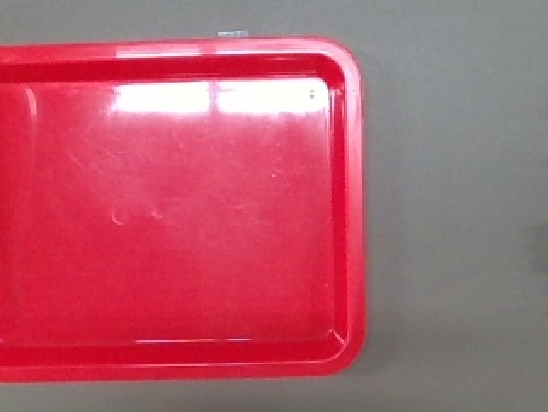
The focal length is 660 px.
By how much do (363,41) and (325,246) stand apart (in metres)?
0.17

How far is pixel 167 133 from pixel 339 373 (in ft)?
0.80

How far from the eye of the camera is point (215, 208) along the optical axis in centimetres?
54.3

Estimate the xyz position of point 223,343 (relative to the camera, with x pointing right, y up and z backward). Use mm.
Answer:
(-42, -115, -546)

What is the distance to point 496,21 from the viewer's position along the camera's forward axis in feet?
1.76

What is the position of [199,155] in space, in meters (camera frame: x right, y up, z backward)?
(-0.060, 0.040, -0.542)

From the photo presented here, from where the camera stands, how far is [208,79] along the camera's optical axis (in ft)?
1.77

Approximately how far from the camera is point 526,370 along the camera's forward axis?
0.55 m

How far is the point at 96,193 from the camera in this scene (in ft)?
1.78

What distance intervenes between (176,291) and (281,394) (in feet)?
0.41

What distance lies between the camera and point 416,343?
546 mm

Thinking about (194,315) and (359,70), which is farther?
(194,315)

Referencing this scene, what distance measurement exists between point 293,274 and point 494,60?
23.6cm

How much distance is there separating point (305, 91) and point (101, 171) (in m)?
0.18

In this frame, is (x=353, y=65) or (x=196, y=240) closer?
(x=353, y=65)

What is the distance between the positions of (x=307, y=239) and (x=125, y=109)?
181 mm

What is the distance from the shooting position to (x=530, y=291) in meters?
0.54

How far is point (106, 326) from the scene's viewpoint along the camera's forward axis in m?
0.55

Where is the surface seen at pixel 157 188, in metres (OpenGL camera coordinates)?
(-0.095, 0.014, -0.543)

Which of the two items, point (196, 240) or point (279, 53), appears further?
point (196, 240)

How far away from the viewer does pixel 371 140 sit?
0.54m
